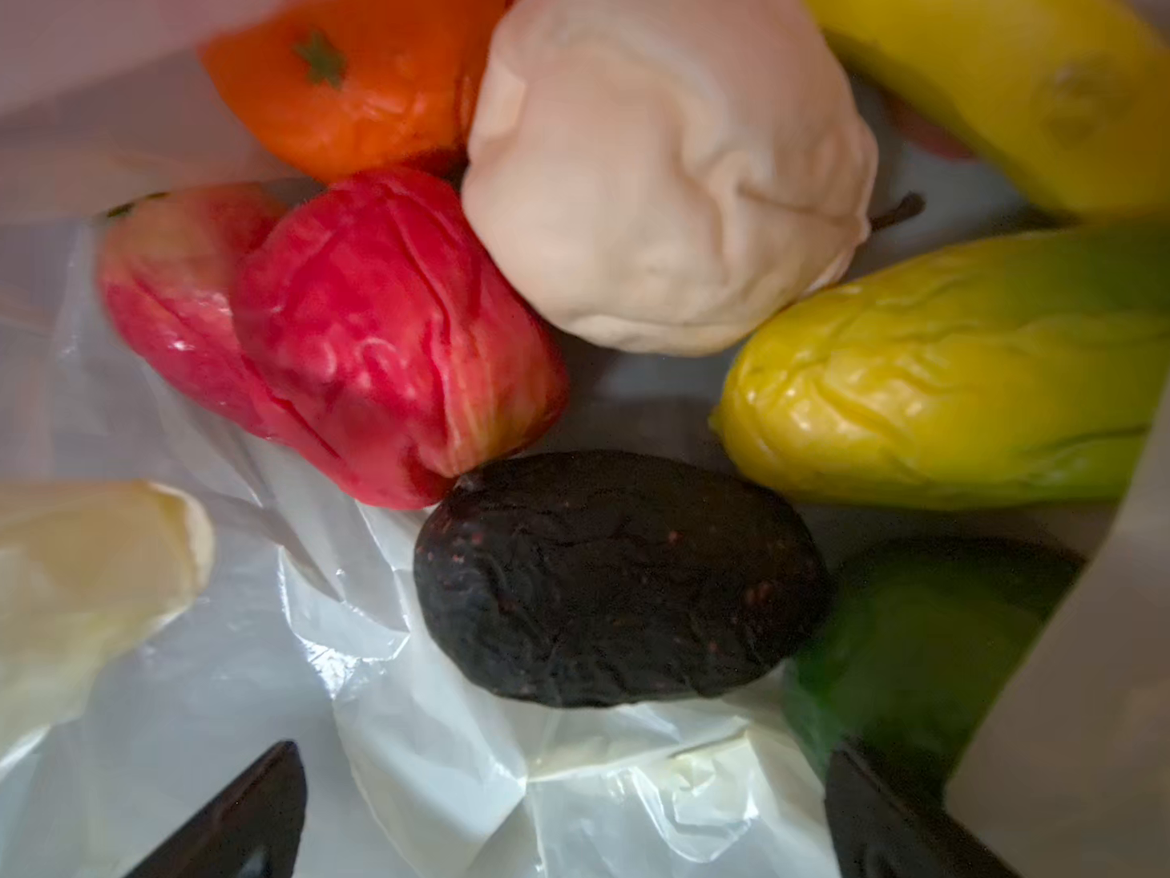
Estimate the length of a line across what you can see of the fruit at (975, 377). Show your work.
Actual size: about 4.1 cm
Endpoints: (967, 244), (983, 506)
Size in the image = sqrt((983 - 967)^2 + (506 - 244)^2) = 262 px
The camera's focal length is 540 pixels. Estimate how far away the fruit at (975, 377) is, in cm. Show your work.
Depth = focal length * actual size / size in the image = 540 * 4.1 / 262 = 8.5 cm
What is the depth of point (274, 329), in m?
0.109
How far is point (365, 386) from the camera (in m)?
0.106
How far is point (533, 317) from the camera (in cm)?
11.2
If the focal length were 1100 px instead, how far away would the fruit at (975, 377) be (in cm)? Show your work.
Depth = focal length * actual size / size in the image = 1100 * 4.1 / 262 = 17.2 cm
